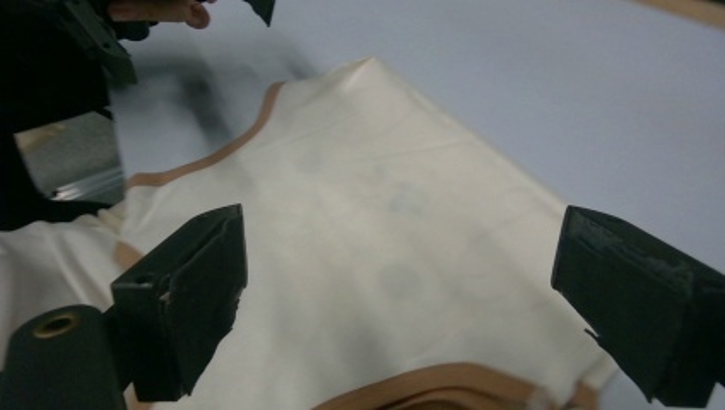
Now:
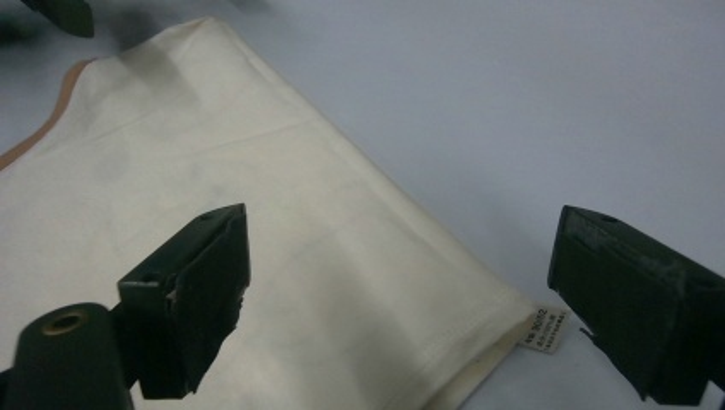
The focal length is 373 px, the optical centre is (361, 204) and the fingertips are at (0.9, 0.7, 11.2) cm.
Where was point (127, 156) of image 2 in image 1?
[322, 154]
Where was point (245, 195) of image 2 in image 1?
[427, 191]
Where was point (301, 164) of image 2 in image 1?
[470, 172]
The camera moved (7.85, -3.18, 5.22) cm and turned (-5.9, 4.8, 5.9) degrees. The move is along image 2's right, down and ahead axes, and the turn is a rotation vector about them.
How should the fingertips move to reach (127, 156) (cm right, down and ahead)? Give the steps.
Match in image 1: (322, 154)
Lens distortion: small
Corrected for the turn = (322, 154) rotated by (5.9, -4.8, -5.9) degrees = (282, 119)
Disparity in x = 282 - 127 = 155 px
Pixels from centre = 282 - 361 = -79 px
Depth = (focal length * move right - pixels from centre * move ahead) / disparity = (373 * 7.85 - (-79) * 5.22) / 155 = (2928.05 - (-412.38)) / 155 = 3340.43 / 155 = 21.6 cm
Right of the camera = (x - centre x) * depth / focal length = (127 - 361) * 21.6 / 373 = -13.6 cm
Down from the camera = (y - centre y) * depth / focal length = (156 - 204) * 21.6 / 373 = -2.8 cm
From the fingertips = (right, down, depth) - fingertips = (-13.6, -2.8, 21.6) - (0.9, 0.7, 11.2) = (-14.5, -3.5, 10.4) cm
Would closing now pinch that exact spot? no
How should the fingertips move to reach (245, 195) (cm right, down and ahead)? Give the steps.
Match in image 1: (427, 191)
Lens distortion: small
Corrected for the turn = (427, 191) rotated by (5.9, -4.8, -5.9) degrees = (392, 148)
Disparity in x = 392 - 245 = 147 px
Pixels from centre = 392 - 361 = 31 px
Depth = (focal length * move right - pixels from centre * move ahead) / disparity = (373 * 7.85 - 31 * 5.22) / 147 = (2928.05 - 161.82) / 147 = 2766.23 / 147 = 18.8 cm
Right of the camera = (x - centre x) * depth / focal length = (245 - 361) * 18.8 / 373 = -5.8 cm
Down from the camera = (y - centre y) * depth / focal length = (195 - 204) * 18.8 / 373 = -0.5 cm
From the fingertips = (right, down, depth) - fingertips = (-5.8, -0.5, 18.8) - (0.9, 0.7, 11.2) = (-6.7, -1.2, 7.6) cm
Would closing now pinch that exact spot? no
